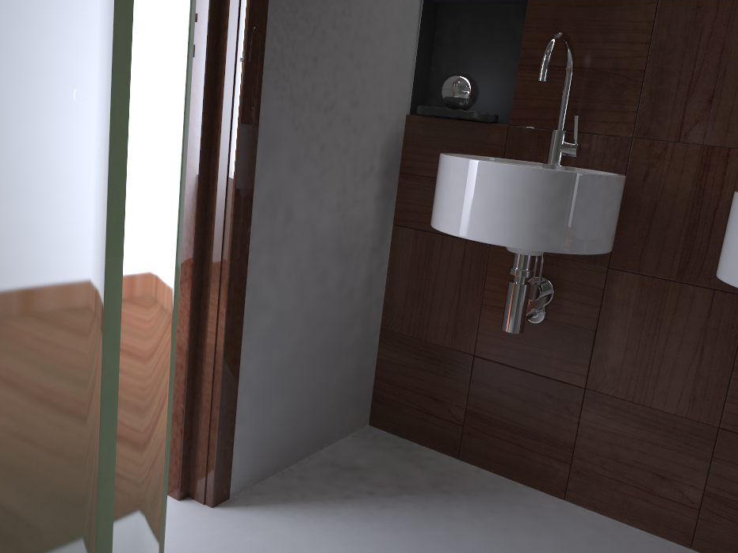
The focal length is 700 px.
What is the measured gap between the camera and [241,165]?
4.88 ft

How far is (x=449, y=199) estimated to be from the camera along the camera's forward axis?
152 centimetres

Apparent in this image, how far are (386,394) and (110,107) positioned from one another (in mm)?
1857

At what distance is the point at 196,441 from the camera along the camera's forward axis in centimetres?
164

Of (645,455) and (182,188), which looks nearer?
(182,188)

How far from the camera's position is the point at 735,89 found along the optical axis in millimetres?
1535

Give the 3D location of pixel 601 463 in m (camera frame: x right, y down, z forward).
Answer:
(0.59, 0.48, 1.80)

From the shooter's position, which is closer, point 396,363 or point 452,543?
point 452,543

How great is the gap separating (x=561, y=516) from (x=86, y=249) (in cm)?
168

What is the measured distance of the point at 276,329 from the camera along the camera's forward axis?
1.71 m

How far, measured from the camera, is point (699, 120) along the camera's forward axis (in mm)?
1581

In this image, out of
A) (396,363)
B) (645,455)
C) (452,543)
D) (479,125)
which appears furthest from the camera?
(396,363)

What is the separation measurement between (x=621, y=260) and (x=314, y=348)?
0.81m

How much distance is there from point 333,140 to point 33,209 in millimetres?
1445

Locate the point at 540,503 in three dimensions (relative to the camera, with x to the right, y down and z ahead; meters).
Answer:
(0.45, 0.59, 1.84)

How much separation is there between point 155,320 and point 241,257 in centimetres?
116

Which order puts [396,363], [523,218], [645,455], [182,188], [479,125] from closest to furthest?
[182,188], [523,218], [645,455], [479,125], [396,363]

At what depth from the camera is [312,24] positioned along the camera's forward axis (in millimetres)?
1584

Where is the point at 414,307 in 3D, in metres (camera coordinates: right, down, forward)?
(0.13, 0.09, 2.05)

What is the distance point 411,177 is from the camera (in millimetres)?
2008

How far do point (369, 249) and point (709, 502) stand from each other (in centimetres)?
106

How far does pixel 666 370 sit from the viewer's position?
1683mm

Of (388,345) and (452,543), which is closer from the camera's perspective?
(452,543)
